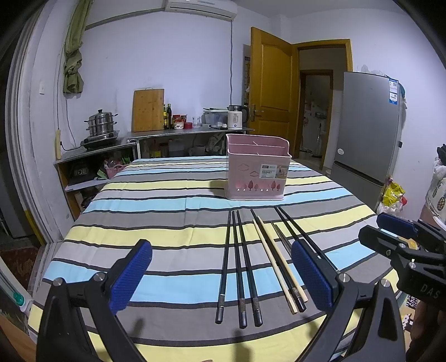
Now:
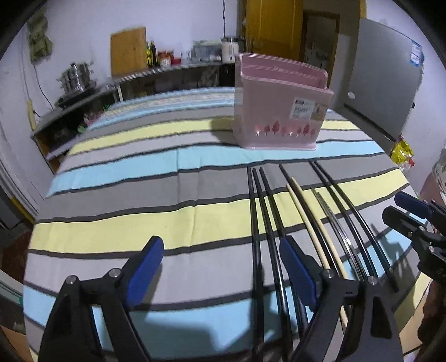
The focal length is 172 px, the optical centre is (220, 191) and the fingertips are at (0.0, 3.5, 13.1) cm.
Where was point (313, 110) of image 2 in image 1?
[276, 171]
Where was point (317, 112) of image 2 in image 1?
[279, 172]
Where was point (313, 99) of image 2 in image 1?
[275, 163]
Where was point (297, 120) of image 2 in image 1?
[265, 179]
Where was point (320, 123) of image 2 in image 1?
[283, 180]
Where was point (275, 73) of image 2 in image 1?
[252, 147]
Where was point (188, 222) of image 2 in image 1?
[188, 235]
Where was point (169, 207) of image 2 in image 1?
[178, 227]
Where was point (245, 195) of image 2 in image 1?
[225, 224]
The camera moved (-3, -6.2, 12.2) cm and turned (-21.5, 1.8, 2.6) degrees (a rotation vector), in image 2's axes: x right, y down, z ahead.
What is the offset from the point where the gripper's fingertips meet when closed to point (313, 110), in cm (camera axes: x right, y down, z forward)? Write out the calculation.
Match in image 1: (276, 171)
Lens distortion: too large to triangulate
Estimated depth ≈ 21.1 cm
Right of the camera ≈ 14.0 cm
Down from the camera ≈ -12.2 cm
Offset = (right, down, depth) - fingertips = (14.0, -12.2, 21.1) - (0.0, 3.5, 13.1) = (14.0, -15.7, 8.0) cm
Between the fingers? no
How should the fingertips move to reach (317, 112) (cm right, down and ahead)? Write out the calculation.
Match in image 1: (279, 172)
Lens distortion: too large to triangulate
Estimated depth ≈ 21.4 cm
Right of the camera ≈ 14.9 cm
Down from the camera ≈ -12.1 cm
Offset = (right, down, depth) - fingertips = (14.9, -12.1, 21.4) - (0.0, 3.5, 13.1) = (14.9, -15.6, 8.3) cm
Between the fingers? no
